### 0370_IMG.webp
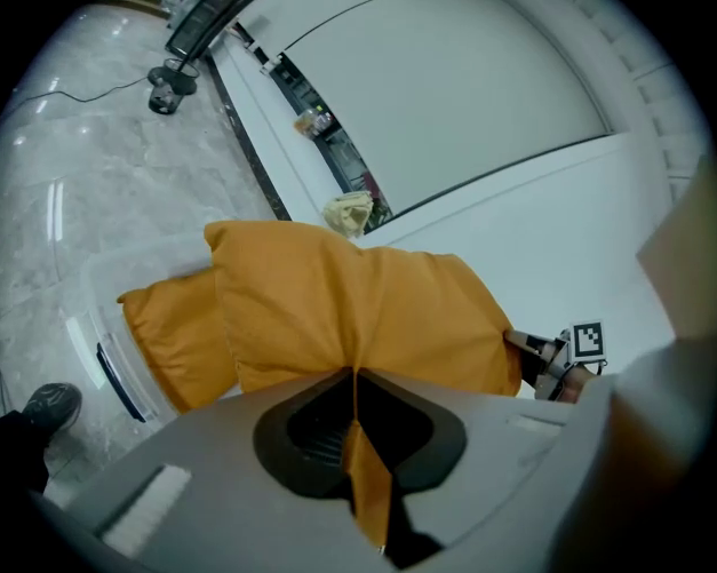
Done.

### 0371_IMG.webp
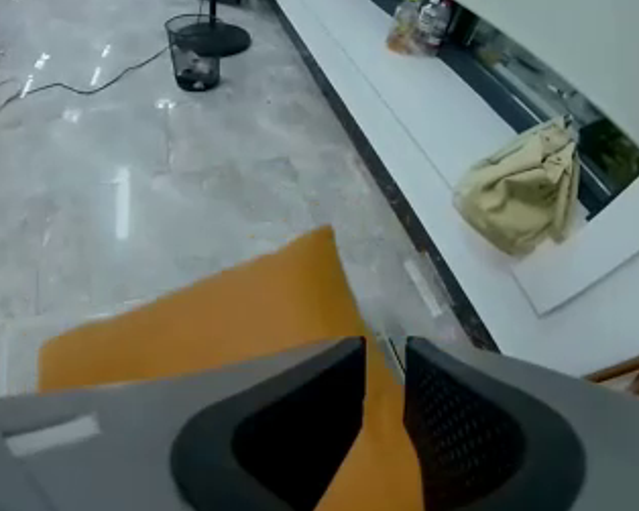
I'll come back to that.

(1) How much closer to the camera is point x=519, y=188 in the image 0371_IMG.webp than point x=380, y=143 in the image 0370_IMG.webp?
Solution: 399 mm
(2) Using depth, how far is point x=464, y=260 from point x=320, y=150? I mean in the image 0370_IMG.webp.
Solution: 1193 mm
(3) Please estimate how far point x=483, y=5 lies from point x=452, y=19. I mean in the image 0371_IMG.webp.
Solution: 258 mm
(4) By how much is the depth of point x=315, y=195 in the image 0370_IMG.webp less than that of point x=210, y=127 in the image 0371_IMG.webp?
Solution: 205 mm
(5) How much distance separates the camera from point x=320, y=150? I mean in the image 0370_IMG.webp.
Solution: 1037 mm
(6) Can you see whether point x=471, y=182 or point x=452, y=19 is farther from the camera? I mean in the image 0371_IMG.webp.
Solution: point x=452, y=19
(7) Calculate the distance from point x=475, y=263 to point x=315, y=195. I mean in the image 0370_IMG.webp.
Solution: 938 mm
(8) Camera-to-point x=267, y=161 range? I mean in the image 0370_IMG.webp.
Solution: 875 mm
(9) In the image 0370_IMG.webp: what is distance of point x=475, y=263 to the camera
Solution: 790 mm
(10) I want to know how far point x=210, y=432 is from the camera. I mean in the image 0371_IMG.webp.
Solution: 64 mm
